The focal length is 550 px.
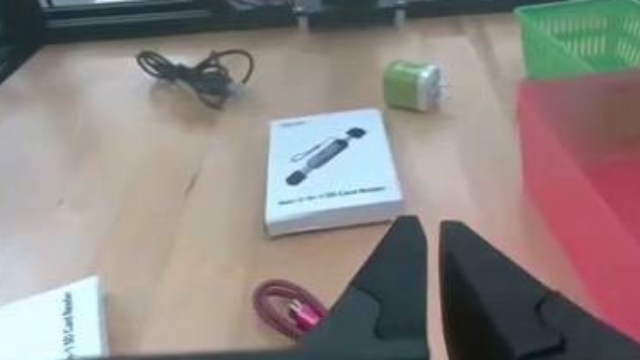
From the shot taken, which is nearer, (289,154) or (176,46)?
(289,154)

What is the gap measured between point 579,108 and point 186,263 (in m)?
0.261

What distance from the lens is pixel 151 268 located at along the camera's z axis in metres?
0.338

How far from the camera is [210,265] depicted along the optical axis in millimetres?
334

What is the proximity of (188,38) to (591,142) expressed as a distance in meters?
0.442

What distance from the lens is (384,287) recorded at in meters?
0.075

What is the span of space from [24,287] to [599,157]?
0.366m

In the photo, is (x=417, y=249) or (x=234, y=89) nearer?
(x=417, y=249)

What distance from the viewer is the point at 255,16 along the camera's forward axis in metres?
0.628

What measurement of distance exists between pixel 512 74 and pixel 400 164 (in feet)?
0.564

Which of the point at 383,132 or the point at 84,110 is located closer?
the point at 383,132

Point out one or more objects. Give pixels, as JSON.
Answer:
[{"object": "red cord", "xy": [292, 313]}]

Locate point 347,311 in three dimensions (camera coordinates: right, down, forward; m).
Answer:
(0.004, 0.016, 0.069)

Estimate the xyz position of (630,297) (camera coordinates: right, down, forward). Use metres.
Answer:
(0.135, 0.052, 0.229)

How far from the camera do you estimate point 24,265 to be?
356 millimetres

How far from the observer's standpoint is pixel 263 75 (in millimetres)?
534

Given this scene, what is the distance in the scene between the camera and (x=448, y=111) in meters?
0.445

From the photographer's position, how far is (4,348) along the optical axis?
284 mm
